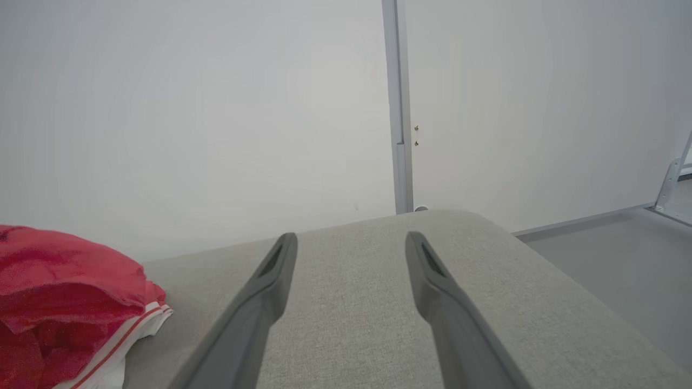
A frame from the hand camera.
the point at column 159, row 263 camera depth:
47 cm
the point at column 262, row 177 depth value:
61 cm
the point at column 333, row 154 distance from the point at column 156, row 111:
37 cm
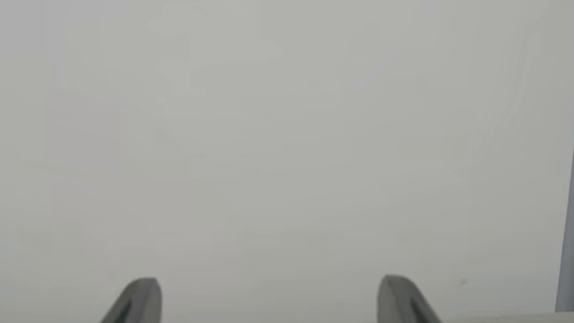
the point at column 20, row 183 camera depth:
56 cm
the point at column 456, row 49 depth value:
53 cm
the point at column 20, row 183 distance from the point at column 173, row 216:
17 cm
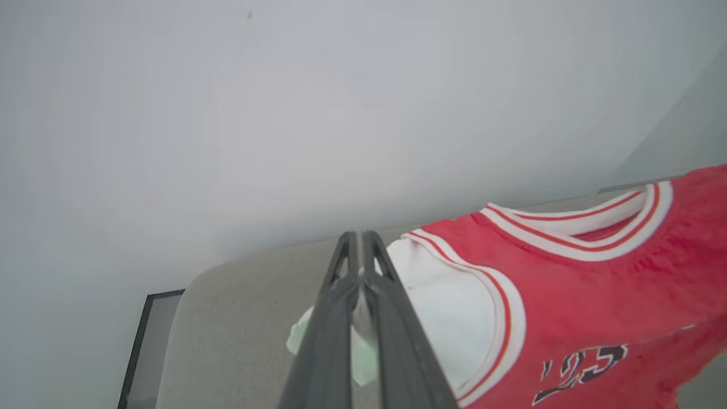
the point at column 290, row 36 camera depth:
35 cm
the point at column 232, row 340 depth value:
42 cm
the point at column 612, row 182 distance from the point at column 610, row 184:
1 cm
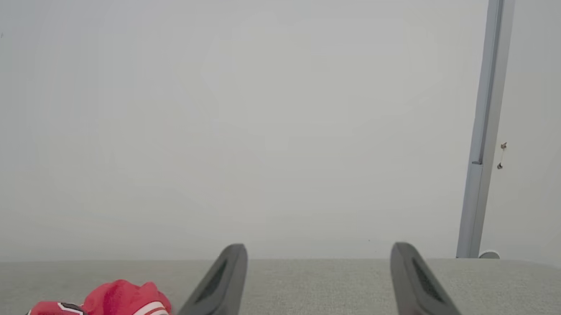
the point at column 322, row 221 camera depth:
65 cm
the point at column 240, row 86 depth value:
61 cm
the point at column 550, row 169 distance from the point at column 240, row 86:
59 cm
